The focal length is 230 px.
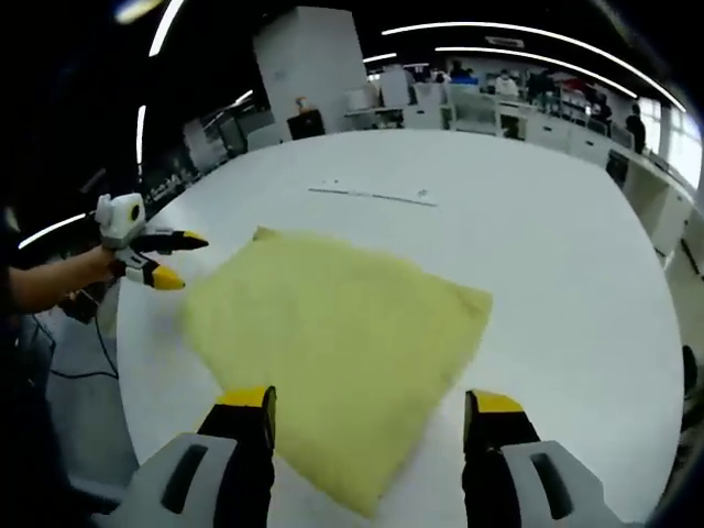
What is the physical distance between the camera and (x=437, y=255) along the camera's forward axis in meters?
0.26

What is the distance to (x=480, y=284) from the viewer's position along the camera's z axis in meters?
0.22

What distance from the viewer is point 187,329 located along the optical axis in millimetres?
254

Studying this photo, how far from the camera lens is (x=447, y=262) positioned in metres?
0.25

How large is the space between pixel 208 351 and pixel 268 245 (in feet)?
0.61

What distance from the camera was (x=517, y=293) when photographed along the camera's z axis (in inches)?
7.95

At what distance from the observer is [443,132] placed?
703mm

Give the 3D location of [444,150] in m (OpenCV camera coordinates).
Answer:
(0.217, -0.364, 0.537)

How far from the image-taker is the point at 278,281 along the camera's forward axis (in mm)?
274

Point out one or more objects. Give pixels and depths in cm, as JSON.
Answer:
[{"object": "strip", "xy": [374, 196], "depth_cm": 39.5}]

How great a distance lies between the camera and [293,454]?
13.9cm

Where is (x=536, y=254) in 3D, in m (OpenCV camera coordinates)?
(0.210, -0.036, 0.230)

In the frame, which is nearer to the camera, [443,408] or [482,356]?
[443,408]

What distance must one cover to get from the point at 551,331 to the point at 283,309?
272 millimetres

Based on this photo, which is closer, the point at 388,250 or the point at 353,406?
the point at 353,406

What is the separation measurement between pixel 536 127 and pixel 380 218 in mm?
2039

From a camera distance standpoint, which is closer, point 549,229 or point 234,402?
point 234,402
